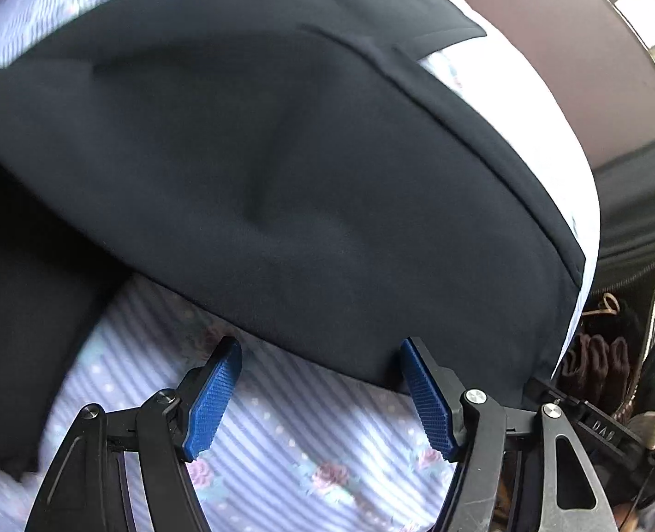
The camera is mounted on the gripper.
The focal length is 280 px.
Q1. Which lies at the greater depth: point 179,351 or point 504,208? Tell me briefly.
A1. Point 504,208, I'd say.

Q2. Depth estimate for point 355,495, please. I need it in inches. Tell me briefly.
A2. Around 4.3 inches.

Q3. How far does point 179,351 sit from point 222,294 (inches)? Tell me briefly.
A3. Estimated: 1.3 inches.

